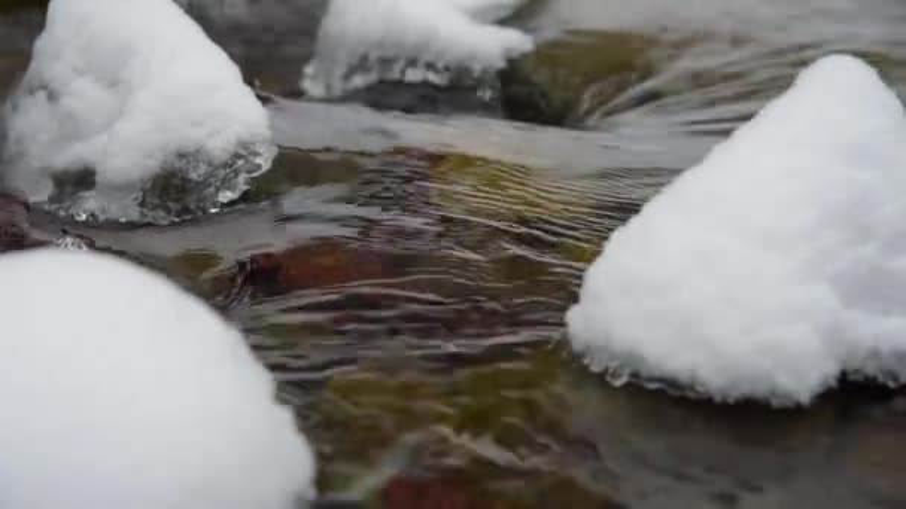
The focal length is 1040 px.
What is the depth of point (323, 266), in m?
2.754
